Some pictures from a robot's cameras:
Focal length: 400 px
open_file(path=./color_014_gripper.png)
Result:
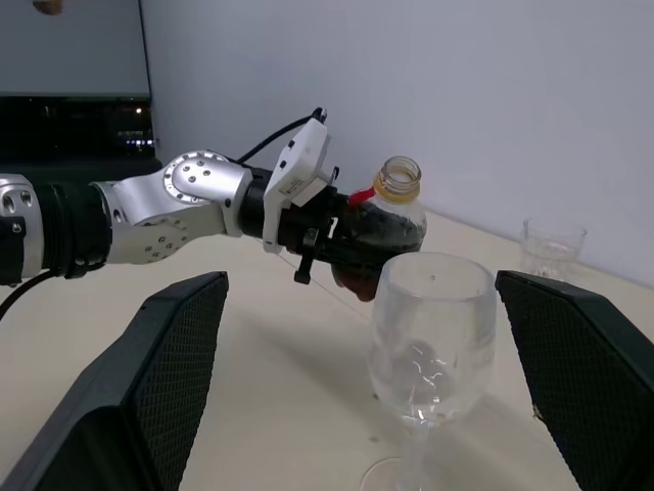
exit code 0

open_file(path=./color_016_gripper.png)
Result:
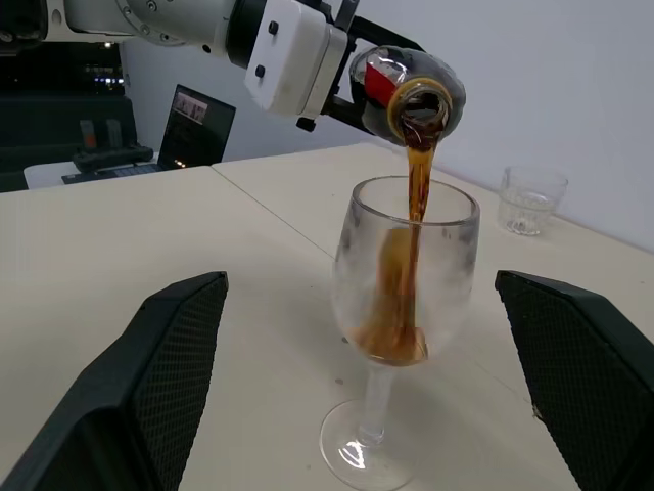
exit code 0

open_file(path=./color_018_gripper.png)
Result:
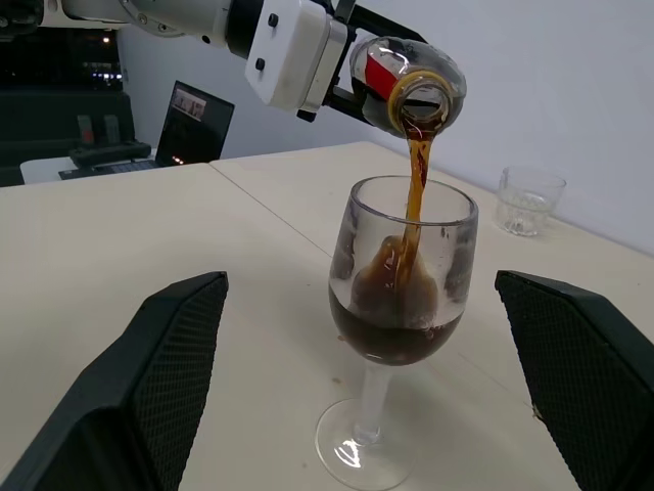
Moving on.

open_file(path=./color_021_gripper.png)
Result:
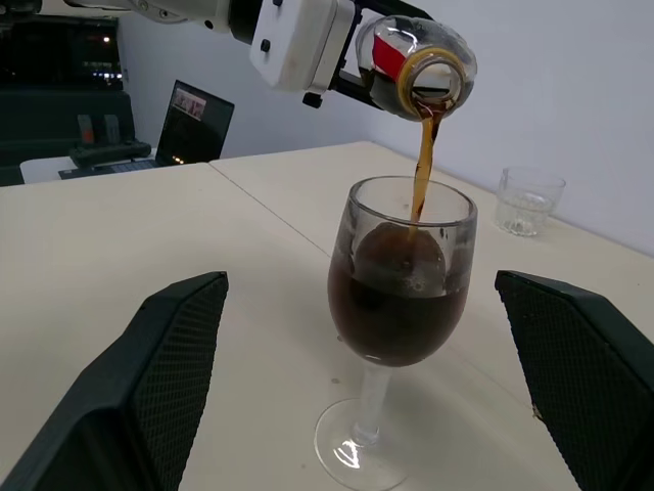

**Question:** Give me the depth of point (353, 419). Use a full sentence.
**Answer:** From where the picture was taken, point (353, 419) is about 27.2 cm away.

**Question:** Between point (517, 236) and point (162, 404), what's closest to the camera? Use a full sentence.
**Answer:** Between point (517, 236) and point (162, 404), the lens is nearest to point (162, 404).

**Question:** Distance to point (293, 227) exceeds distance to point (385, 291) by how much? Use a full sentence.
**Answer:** The difference in camera distance, point (293, 227) minus point (385, 291), is 33.2 cm.

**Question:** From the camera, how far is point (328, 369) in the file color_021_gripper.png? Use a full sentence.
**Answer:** Point (328, 369) in the file color_021_gripper.png is at a depth of 30.9 cm.

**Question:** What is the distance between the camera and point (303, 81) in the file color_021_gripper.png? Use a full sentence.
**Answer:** The depth of point (303, 81) in the file color_021_gripper.png is 16.8 cm.

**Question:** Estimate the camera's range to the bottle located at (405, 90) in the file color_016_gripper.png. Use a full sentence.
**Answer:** As far as I can tell, the bottle located at (405, 90) in the file color_016_gripper.png is 18.0 cm from the camera.

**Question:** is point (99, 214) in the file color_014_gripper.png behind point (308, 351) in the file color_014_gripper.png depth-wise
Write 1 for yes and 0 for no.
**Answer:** 0

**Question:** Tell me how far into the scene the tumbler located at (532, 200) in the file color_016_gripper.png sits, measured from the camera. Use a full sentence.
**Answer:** The range from the camera to the tumbler located at (532, 200) in the file color_016_gripper.png is 55.0 cm.

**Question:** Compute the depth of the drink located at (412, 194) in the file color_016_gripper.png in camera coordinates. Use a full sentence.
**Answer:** As far as I can tell, the drink located at (412, 194) in the file color_016_gripper.png is 19.7 cm from the camera.

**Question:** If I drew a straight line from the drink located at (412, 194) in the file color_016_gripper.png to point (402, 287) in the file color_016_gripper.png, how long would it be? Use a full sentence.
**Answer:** In the real scene, the drink located at (412, 194) in the file color_016_gripper.png and point (402, 287) in the file color_016_gripper.png are separated by 4.8 cm, point to point.

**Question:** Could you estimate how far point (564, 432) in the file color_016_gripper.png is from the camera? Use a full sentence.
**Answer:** Point (564, 432) in the file color_016_gripper.png has a depth from the camera of 7.6 cm.

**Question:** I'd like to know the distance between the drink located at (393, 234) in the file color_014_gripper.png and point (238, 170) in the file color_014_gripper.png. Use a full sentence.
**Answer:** The distance separating the drink located at (393, 234) in the file color_014_gripper.png and point (238, 170) in the file color_014_gripper.png is roughly 12.8 cm.

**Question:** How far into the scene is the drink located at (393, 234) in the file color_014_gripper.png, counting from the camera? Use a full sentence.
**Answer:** The drink located at (393, 234) in the file color_014_gripper.png has a depth from the camera of 29.2 cm.

